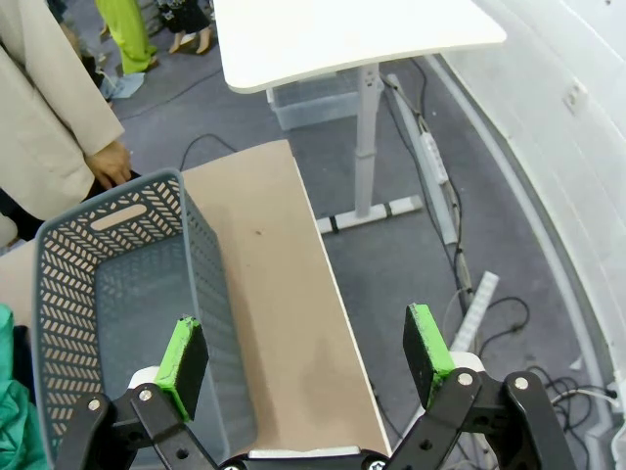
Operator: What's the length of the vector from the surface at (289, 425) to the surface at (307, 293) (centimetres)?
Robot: approximately 15.5 centimetres
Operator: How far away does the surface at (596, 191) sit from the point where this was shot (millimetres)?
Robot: approximately 946 millimetres
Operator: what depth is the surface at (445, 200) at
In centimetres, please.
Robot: approximately 143.0 centimetres
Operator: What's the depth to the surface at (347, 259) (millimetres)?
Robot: approximately 1383 millimetres
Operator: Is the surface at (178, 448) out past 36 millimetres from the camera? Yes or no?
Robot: yes
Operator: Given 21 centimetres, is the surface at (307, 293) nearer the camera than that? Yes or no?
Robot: no
